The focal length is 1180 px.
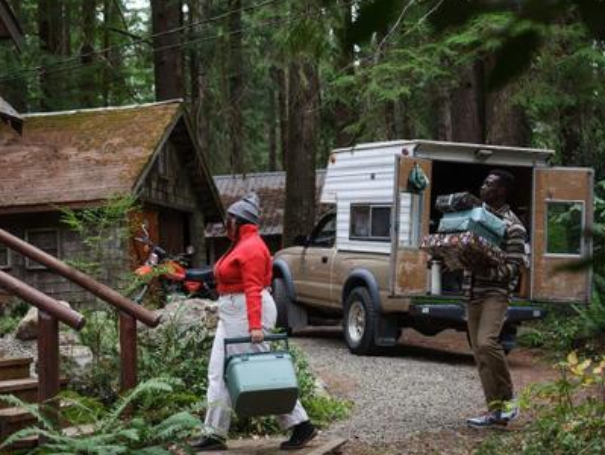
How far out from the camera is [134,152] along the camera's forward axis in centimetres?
2360

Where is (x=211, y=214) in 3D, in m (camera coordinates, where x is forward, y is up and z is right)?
(29.48, 0.32, -2.27)

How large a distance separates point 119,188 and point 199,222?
20.9 ft

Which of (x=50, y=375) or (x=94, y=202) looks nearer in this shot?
(x=50, y=375)

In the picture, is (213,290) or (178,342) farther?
(213,290)

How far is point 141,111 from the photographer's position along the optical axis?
982 inches

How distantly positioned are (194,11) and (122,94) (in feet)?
10.5

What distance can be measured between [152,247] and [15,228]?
4.99m

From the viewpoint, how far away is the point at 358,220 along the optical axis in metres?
16.3

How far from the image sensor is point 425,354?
1706 cm

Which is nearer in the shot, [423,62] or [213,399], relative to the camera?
[213,399]

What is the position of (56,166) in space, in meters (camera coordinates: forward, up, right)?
(23.68, 1.24, -4.98)

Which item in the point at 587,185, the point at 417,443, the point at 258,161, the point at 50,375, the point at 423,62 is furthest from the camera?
the point at 258,161

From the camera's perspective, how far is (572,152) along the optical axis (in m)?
21.5

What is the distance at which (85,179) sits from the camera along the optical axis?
76.5 feet

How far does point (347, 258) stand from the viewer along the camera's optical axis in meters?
16.6

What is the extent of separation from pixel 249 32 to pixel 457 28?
2226 centimetres

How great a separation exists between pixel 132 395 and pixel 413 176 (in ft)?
26.4

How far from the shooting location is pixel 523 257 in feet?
31.9

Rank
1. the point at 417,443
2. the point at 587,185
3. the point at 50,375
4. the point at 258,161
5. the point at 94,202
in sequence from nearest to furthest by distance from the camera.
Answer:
the point at 50,375 < the point at 417,443 < the point at 587,185 < the point at 94,202 < the point at 258,161

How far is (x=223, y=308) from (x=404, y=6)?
7371mm

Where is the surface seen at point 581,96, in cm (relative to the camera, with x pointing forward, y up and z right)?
(1508, 165, 349)

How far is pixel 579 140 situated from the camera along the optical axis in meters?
21.0
